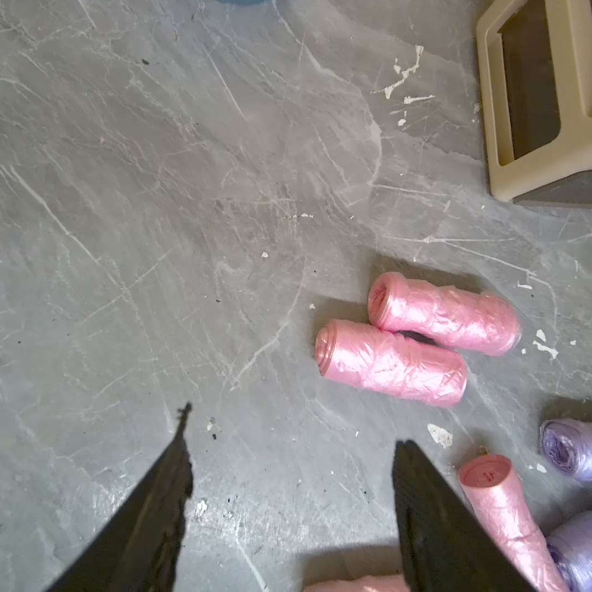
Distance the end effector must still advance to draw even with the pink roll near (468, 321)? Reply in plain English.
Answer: 5.7 inches or so.
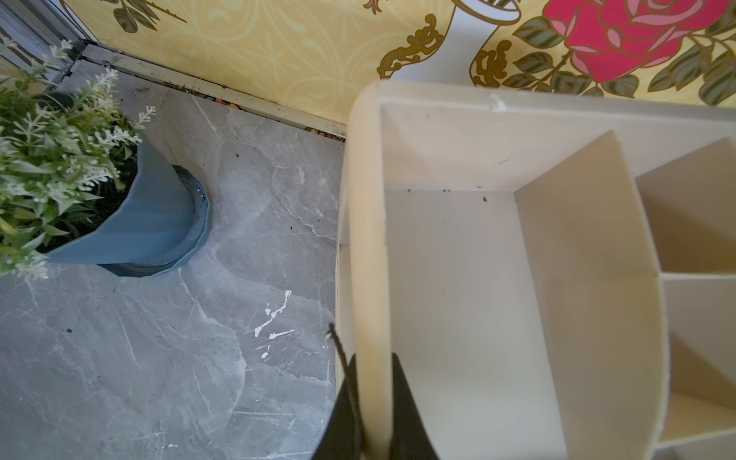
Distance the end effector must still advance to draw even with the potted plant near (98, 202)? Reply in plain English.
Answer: 4.7 inches or so.
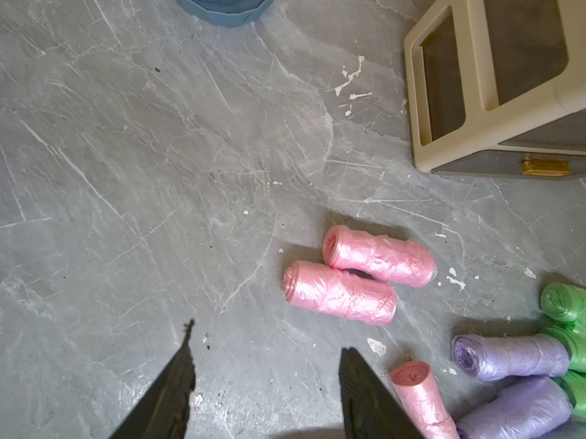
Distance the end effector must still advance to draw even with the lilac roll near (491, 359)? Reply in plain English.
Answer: 4.3 inches or so.
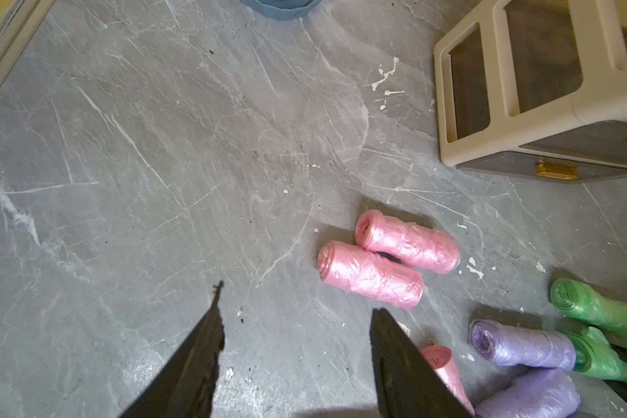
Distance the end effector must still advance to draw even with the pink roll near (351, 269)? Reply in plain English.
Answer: 4.8 inches or so.
